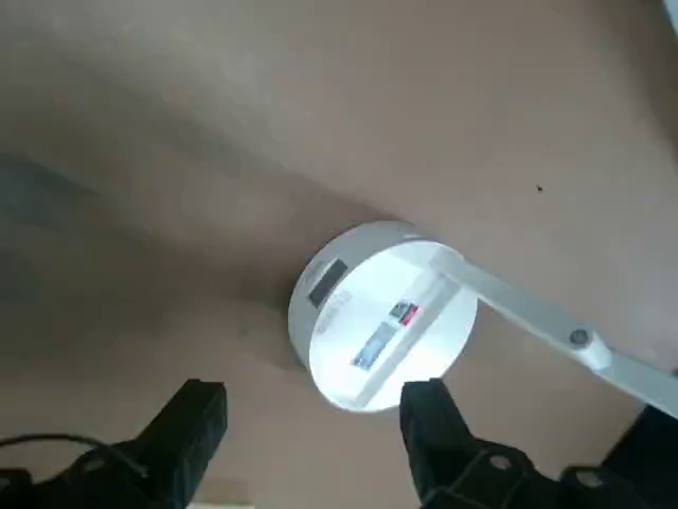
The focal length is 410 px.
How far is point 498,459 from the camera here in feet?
0.301

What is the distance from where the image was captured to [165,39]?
0.562 feet

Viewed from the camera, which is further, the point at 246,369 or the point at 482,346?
the point at 482,346

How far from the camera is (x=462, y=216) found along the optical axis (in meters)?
0.280

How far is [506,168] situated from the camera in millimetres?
280

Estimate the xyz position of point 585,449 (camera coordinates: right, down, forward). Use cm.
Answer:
(31.3, 24.5, 52.3)

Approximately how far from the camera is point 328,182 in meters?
0.229

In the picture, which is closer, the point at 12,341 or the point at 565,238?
the point at 12,341

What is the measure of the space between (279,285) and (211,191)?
0.068m

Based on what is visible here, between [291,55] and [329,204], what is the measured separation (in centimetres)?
7.8

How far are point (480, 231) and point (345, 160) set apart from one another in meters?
0.122

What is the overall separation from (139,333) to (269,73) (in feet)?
0.488

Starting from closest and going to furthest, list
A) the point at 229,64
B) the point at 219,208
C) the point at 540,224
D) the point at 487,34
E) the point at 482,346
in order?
1. the point at 229,64
2. the point at 219,208
3. the point at 487,34
4. the point at 540,224
5. the point at 482,346

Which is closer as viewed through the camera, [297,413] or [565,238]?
[297,413]

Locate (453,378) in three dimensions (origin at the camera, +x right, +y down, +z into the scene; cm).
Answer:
(9.4, 10.1, 34.6)

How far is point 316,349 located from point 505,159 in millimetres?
179

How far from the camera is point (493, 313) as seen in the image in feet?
1.099

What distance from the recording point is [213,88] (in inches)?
7.32

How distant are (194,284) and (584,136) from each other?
28.9 centimetres

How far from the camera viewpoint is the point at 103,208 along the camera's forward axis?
0.186 metres

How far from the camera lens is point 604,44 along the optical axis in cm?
27.3

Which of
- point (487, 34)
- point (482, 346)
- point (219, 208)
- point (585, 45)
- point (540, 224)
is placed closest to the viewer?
point (219, 208)

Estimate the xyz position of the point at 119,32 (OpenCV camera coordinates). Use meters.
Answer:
(-0.090, -0.092, 0.164)
